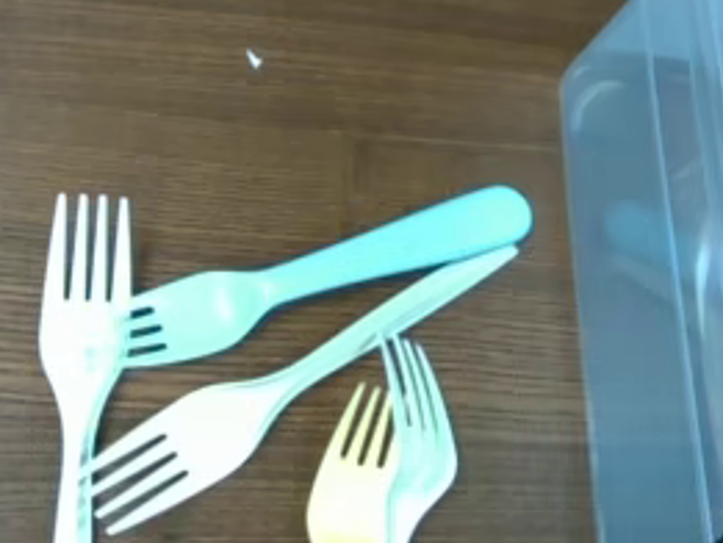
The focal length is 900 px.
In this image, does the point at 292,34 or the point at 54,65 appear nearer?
the point at 54,65

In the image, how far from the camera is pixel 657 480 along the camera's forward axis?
26.6cm

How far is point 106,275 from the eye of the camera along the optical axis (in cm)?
28.0

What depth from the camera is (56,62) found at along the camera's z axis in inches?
11.73

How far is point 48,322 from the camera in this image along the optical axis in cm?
27.1

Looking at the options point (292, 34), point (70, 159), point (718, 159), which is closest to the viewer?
point (718, 159)

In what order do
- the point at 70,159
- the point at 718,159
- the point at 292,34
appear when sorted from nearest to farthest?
1. the point at 718,159
2. the point at 70,159
3. the point at 292,34

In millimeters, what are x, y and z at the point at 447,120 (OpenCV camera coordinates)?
(31, -56, 331)

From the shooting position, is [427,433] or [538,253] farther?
[538,253]

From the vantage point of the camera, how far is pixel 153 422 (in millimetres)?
272

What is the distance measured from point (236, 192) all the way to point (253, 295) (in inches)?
1.49

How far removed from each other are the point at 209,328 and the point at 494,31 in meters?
0.16

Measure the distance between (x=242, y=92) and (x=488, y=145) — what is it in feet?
0.30

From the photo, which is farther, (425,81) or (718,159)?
(425,81)

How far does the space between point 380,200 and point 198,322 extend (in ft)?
0.26

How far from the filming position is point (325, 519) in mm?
276

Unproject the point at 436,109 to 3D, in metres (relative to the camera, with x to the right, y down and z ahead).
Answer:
(0.027, -0.060, 0.332)

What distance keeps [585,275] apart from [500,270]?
30mm

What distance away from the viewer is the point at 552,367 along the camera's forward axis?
315 mm

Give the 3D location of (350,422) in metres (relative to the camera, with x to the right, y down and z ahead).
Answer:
(-0.004, 0.047, 0.286)

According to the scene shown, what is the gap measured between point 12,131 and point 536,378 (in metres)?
0.19

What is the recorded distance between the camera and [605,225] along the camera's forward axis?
0.31m

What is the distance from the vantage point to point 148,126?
0.30m
